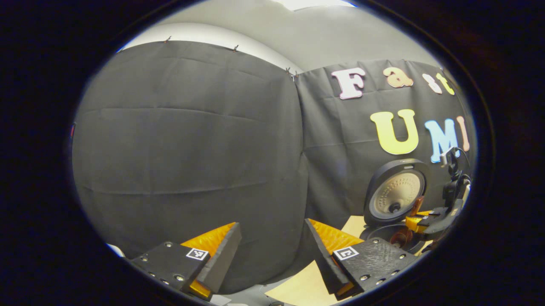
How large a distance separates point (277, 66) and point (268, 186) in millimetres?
1255

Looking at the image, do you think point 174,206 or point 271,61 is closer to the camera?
point 174,206

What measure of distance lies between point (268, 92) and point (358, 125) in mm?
712

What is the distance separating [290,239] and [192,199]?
750 mm

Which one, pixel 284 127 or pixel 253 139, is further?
pixel 284 127

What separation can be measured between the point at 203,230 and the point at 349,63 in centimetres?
174.5

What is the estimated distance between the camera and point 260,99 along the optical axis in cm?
85.8

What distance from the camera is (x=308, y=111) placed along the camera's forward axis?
1.066 metres

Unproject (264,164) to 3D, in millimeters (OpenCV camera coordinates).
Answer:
(-46, 75, 786)

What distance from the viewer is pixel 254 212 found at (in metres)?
0.672

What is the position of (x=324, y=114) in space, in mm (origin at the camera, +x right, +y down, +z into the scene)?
(406, -351, 972)

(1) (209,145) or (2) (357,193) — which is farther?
(2) (357,193)

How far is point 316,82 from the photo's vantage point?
41.15 inches

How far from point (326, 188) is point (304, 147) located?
40.0cm

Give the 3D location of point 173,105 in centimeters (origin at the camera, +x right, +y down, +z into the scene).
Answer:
(-46.0, -25.5, 47.1)

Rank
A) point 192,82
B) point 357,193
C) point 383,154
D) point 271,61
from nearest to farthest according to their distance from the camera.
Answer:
1. point 192,82
2. point 383,154
3. point 357,193
4. point 271,61

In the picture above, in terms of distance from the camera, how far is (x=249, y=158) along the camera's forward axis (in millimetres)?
725

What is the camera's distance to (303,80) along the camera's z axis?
45.09 inches

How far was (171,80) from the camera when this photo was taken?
0.448 m

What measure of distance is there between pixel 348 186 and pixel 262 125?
743mm

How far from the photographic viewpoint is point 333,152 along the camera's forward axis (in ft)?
2.934

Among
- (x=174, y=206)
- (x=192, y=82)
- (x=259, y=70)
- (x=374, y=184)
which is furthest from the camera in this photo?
(x=259, y=70)

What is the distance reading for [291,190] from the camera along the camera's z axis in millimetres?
888
